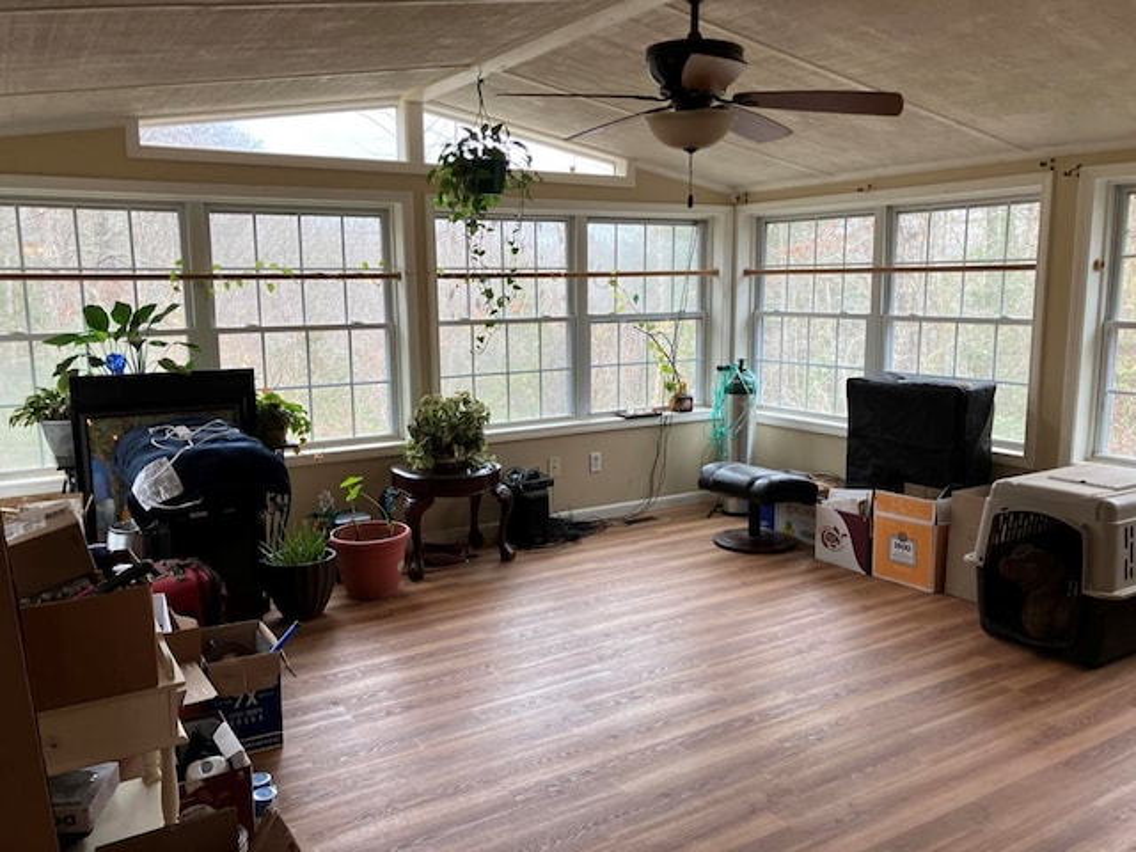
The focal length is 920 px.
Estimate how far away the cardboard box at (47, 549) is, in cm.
183.2
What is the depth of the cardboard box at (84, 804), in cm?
195.9
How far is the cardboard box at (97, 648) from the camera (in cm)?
174.0
